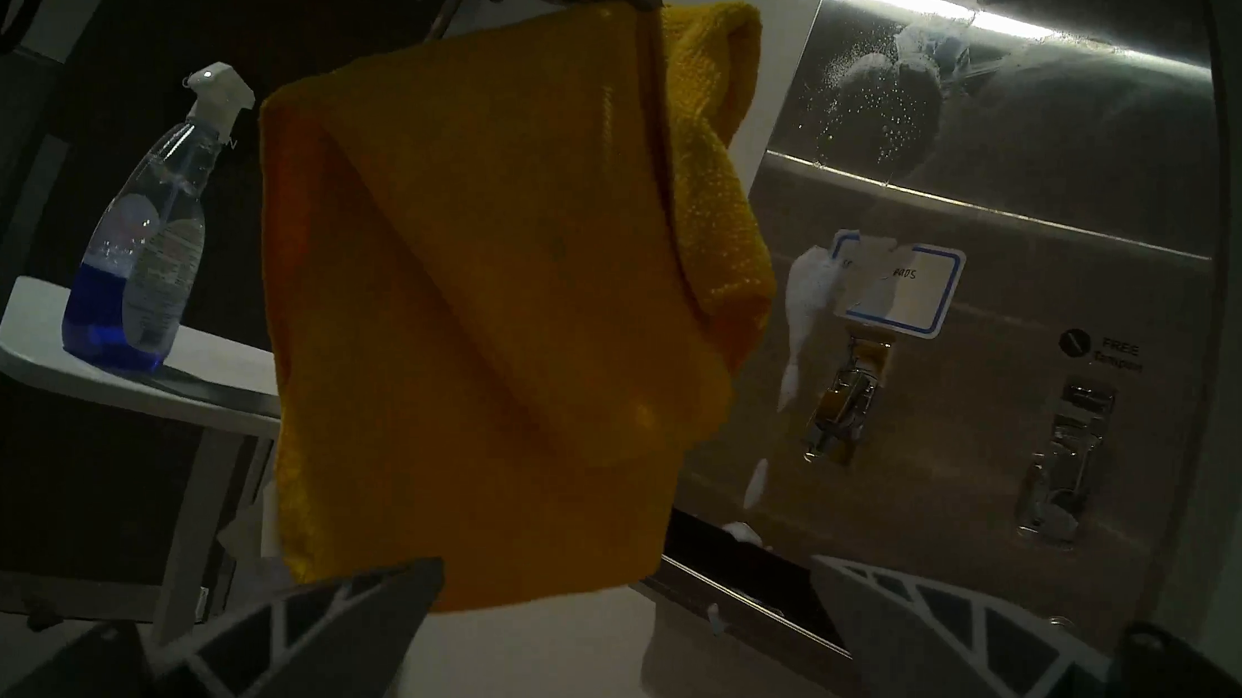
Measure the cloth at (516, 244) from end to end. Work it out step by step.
Real size ~ 20.1 cm
Opposite edges: (505, 28), (536, 597)
Apparent size = sqrt((536 - 505)**2 + (597 - 28)**2) = 570 px
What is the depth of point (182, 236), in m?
0.40
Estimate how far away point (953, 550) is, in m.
0.28
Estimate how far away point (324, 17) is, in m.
1.38
